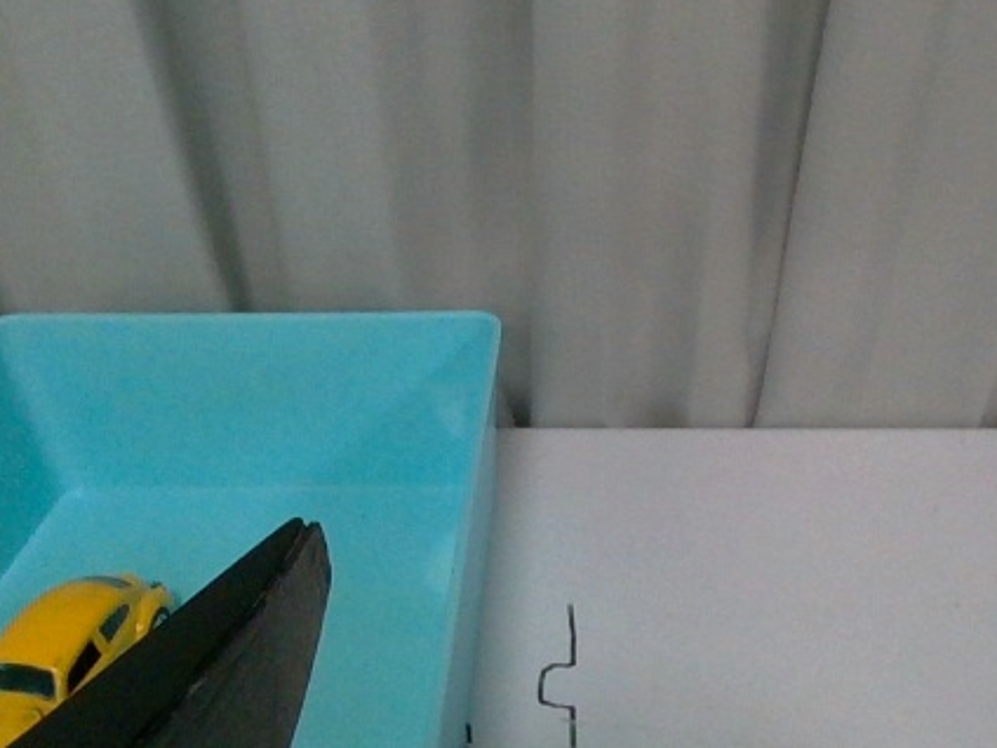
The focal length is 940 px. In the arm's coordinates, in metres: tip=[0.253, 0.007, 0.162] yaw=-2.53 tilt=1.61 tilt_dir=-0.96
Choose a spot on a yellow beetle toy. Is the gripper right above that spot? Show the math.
Yellow beetle toy: at (48, 655)
Spot straight below the gripper: below the picture
Offset right in the picture ≈ -0.211 m
Offset up in the picture ≈ 0.171 m
Picture right, in the arm's axes = (cos(yaw), sin(yaw)) = (cos(-2.53), sin(-2.53)) = (-0.819, -0.574)
Picture up, in the arm's axes = (-sin(yaw), cos(yaw)) = (0.574, -0.819)
Move = offset right × picture right + offset up × picture up = -0.211 × (-0.819, -0.574) + 0.171 × (0.574, -0.819) = (0.271, -0.019) m
Target = tip + move = (0.253, 0.007) + (0.271, -0.019) = (0.524, -0.012) m
Distance to move = √(0.271² + (-0.019)²) = 0.272 m
Lined up (within 0.02 m)? 0.272 ≥ 0.02, so no
